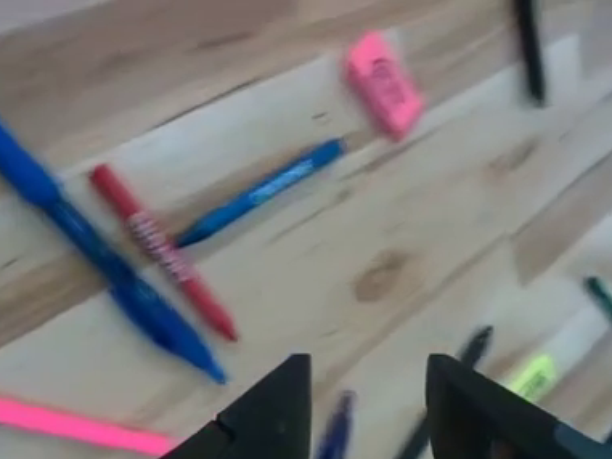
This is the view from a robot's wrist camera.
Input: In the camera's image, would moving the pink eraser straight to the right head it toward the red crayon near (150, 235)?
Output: no
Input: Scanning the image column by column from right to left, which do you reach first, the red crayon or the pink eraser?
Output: the pink eraser
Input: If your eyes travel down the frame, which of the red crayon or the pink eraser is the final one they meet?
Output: the red crayon
